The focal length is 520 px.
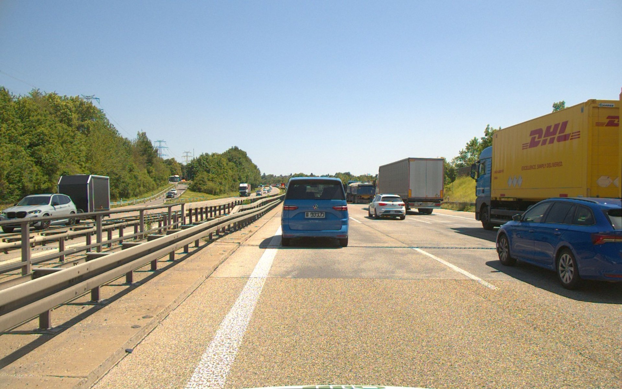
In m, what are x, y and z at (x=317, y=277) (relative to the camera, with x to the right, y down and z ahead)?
(0.02, 1.44, 9.13)

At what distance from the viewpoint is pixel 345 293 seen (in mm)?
7785

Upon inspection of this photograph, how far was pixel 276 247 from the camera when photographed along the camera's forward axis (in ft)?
45.2

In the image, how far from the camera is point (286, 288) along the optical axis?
321 inches

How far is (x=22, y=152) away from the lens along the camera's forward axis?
176 ft

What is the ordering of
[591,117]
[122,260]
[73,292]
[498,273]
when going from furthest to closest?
[591,117], [498,273], [122,260], [73,292]

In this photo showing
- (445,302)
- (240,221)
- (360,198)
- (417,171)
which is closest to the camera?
(445,302)

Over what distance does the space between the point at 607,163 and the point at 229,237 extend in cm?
1094

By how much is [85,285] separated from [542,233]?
25.7 ft

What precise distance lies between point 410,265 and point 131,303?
595 cm

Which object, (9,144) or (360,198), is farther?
(360,198)

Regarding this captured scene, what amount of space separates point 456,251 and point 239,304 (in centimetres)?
795

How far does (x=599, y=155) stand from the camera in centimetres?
1444

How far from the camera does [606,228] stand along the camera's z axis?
25.7 ft

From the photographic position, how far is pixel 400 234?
1874cm

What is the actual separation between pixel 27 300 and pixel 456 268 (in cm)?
806

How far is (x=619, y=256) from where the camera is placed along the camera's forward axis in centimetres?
747

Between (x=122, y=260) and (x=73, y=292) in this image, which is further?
(x=122, y=260)

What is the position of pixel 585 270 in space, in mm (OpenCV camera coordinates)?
(4224, 1181, 8194)

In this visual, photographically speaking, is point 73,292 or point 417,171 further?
point 417,171

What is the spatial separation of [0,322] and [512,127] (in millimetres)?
19256

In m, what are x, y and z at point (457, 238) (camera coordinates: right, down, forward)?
(4.60, 1.47, 17.08)

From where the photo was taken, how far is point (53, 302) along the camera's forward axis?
4.61 meters
